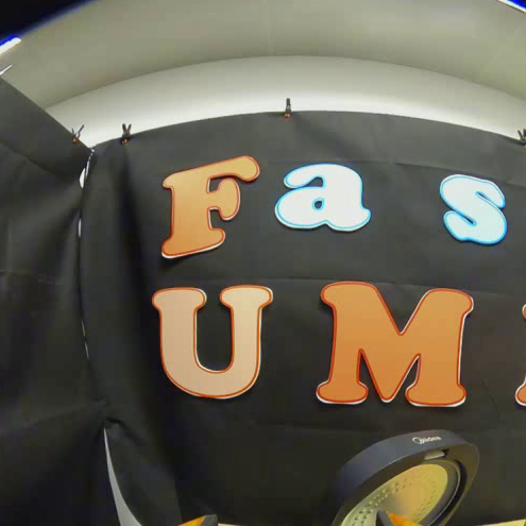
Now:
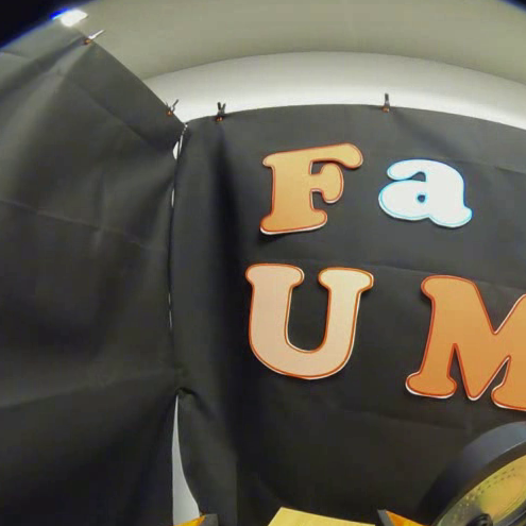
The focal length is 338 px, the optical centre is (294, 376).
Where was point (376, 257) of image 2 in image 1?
[276, 270]
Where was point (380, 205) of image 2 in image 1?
[277, 216]
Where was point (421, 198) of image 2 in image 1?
[318, 204]
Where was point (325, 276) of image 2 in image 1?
[226, 296]
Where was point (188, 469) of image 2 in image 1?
[127, 494]
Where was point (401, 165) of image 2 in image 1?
[298, 172]
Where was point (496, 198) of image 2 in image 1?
[396, 195]
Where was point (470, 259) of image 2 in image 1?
[370, 261]
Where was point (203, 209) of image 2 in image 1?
[108, 238]
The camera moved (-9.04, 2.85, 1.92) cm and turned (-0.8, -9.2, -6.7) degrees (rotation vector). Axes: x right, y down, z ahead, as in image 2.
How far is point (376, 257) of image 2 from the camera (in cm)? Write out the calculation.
Match in image 1: (276, 270)
Lens distortion: too large to triangulate
Depth by eye ≈ 78.0 cm
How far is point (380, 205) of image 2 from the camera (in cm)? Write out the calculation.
Match in image 1: (277, 216)
Lens distortion: too large to triangulate
Depth by eye ≈ 75.9 cm
